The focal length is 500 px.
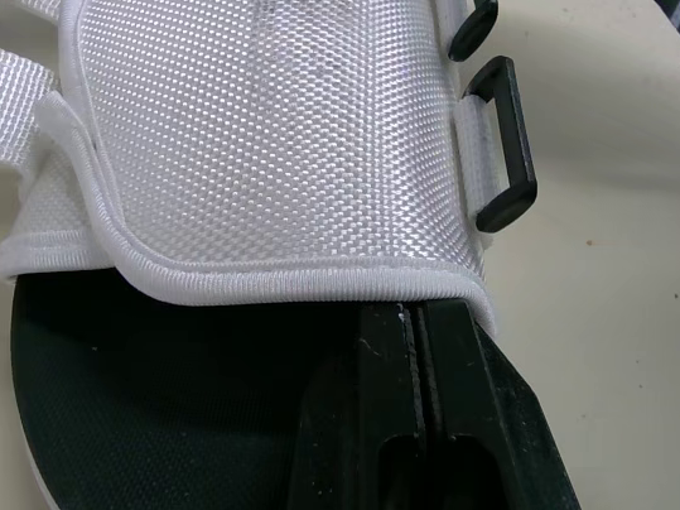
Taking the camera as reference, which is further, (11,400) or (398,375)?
(11,400)

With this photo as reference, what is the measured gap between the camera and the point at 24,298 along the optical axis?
0.11 m

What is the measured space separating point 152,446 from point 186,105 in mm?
66

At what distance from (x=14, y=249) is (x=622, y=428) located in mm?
144

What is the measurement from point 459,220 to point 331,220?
27 millimetres

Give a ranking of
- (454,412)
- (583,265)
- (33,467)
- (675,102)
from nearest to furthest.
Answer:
(454,412) → (33,467) → (583,265) → (675,102)

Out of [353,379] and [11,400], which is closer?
[353,379]

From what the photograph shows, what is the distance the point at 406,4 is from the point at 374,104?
3.3cm

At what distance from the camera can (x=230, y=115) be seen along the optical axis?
9.4 cm

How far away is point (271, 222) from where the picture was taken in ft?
0.27

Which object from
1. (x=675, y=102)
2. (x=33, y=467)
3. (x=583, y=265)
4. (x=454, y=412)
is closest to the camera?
(x=454, y=412)

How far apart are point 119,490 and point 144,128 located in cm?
6.8

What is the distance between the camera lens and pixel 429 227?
8.3 centimetres

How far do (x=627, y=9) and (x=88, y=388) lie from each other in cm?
28.7

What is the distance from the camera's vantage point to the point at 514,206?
0.09 metres

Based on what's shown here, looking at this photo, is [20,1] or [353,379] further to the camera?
[20,1]

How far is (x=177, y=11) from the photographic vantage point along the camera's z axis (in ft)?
0.35

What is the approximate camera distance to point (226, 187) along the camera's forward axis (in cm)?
8.7

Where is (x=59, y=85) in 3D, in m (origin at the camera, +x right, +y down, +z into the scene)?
(-0.067, -0.041, 0.120)

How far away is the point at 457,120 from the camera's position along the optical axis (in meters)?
0.11

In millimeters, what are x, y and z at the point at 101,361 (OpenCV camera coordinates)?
(-49, 22, 105)

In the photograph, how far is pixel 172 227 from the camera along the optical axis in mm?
87

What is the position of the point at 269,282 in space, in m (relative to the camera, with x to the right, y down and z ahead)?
(-0.011, 0.004, 0.076)
